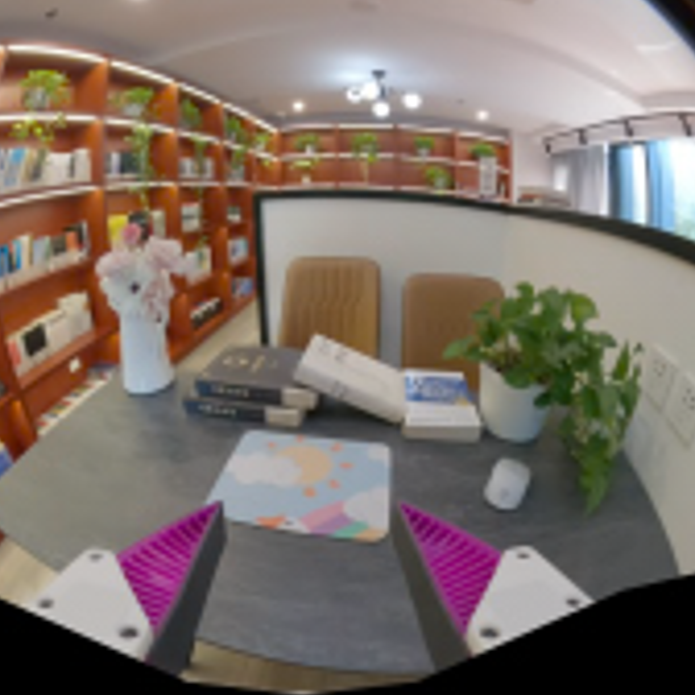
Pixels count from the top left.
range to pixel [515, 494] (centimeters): 44.6
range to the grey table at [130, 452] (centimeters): 52.3
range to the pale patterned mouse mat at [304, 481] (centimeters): 49.9
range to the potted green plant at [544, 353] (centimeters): 45.6
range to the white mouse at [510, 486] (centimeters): 45.1
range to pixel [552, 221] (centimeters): 97.8
